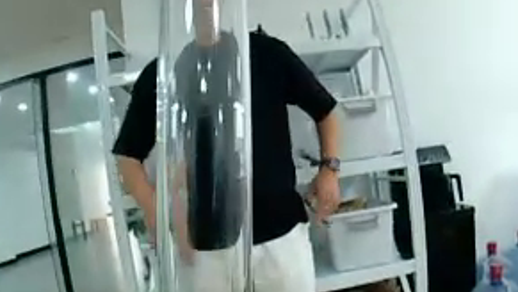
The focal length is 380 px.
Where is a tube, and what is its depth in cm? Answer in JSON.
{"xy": [202, 59], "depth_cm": 9.7}
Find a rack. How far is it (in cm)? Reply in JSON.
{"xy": [330, 57], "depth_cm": 148.7}
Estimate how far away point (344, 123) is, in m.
1.339
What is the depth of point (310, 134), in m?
1.578
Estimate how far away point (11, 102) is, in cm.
344.4
